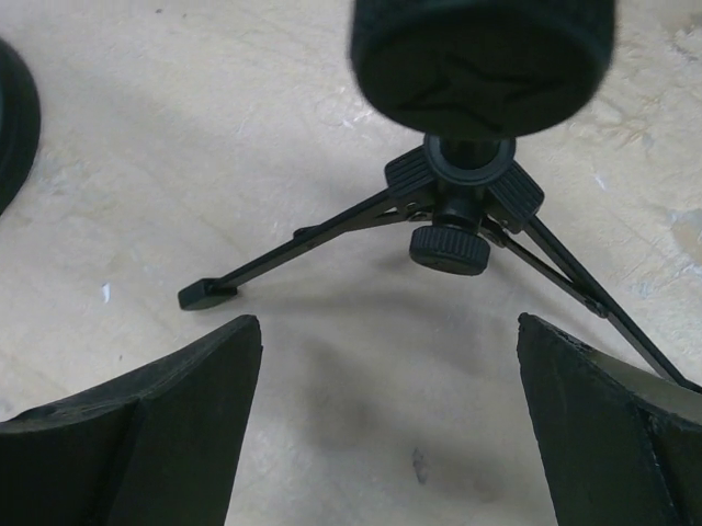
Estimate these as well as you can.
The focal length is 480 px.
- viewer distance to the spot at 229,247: 0.201 metres
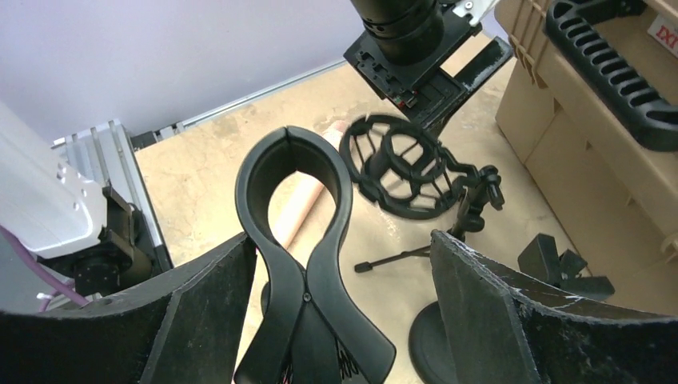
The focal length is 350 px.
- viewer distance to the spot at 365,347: 0.107 metres
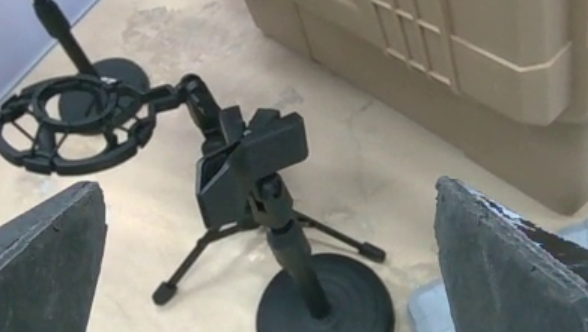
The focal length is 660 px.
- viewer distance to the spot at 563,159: 0.467 metres
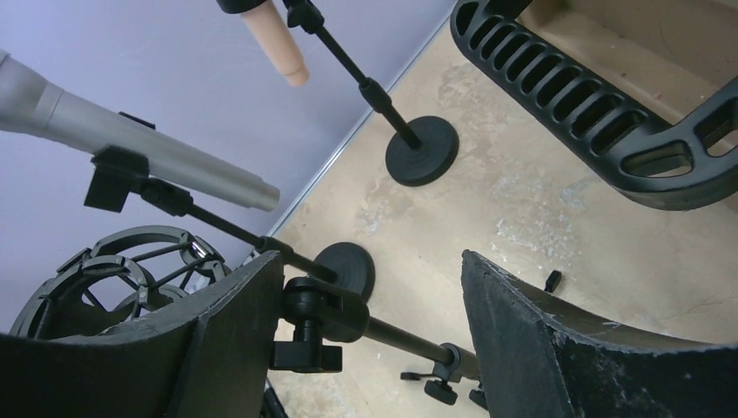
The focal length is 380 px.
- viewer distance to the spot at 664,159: 0.113 metres
